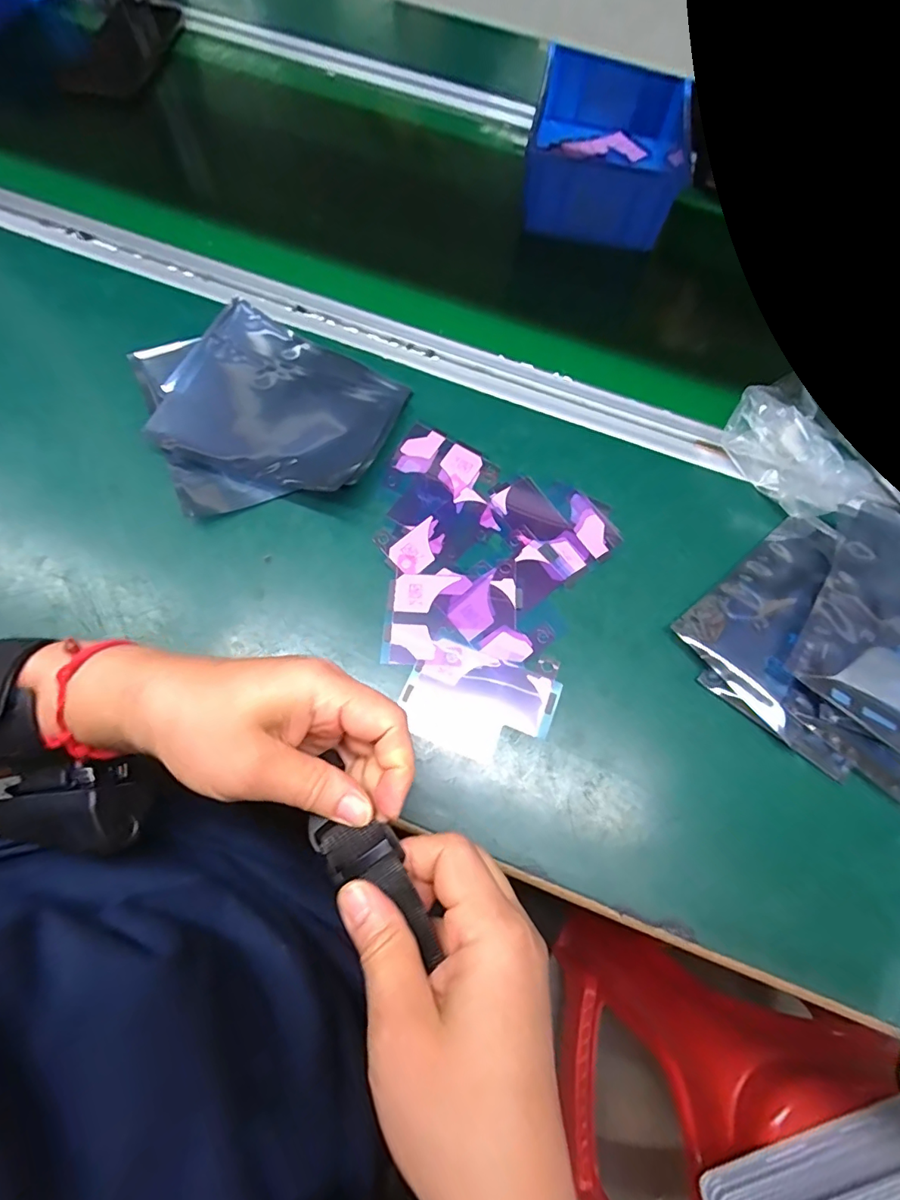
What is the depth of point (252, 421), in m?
0.333
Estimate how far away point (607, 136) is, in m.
0.425
